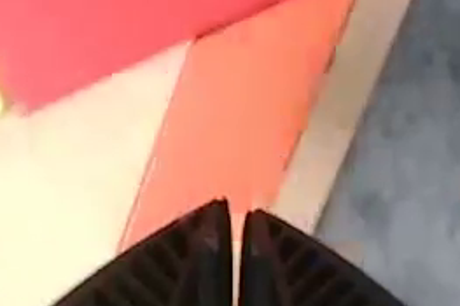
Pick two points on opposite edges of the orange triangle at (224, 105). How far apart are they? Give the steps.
Real size ≈ 2.6 cm
Opposite edges: (174, 86), (300, 134)
Size in the image = √((300 − 174)² + (134 − 86)²) = 135 px
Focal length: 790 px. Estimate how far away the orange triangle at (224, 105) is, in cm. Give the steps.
Depth = focal length × real size ÷ size in the image = 790 × 2.6 ÷ 135 = 15.2 cm
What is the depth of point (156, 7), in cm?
14.4
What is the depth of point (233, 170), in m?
0.153
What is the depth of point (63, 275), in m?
0.167
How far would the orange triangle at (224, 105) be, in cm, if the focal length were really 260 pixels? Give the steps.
Depth = focal length × real size ÷ size in the image = 260 × 2.6 ÷ 135 = 5.0 cm
